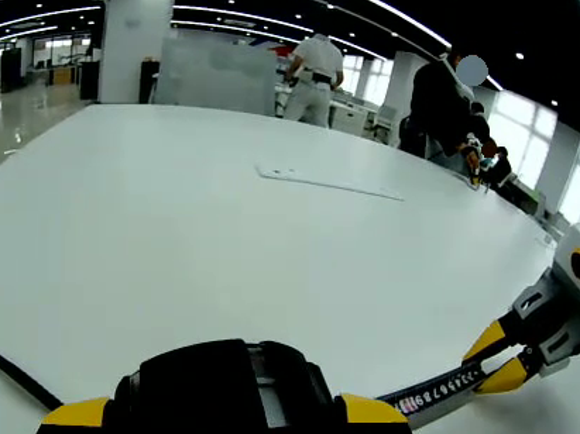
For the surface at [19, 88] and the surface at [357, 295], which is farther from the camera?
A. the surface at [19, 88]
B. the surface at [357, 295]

A

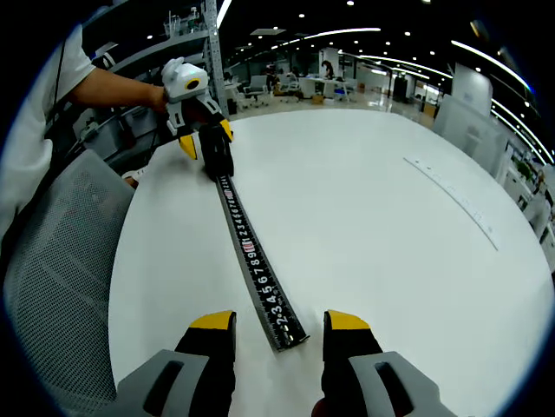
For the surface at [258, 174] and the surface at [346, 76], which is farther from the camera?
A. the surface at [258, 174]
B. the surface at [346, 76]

B

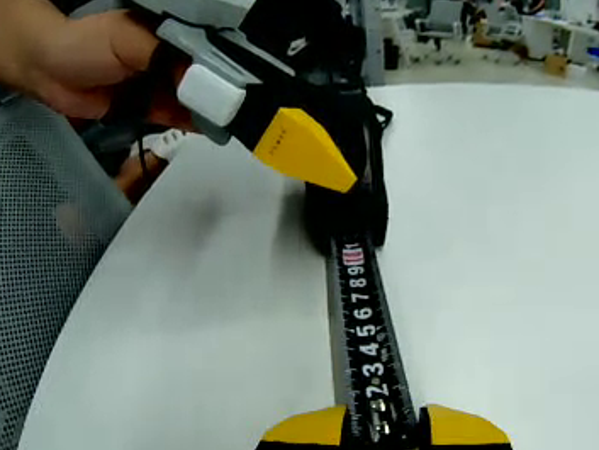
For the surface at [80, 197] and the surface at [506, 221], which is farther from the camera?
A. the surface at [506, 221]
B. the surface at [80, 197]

B

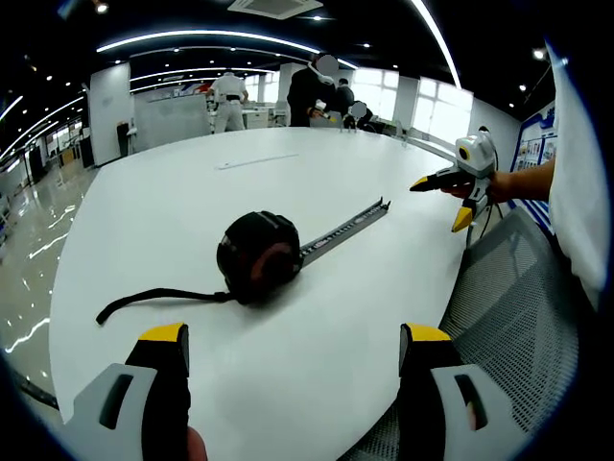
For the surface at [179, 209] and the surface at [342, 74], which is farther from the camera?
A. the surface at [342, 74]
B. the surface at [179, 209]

A

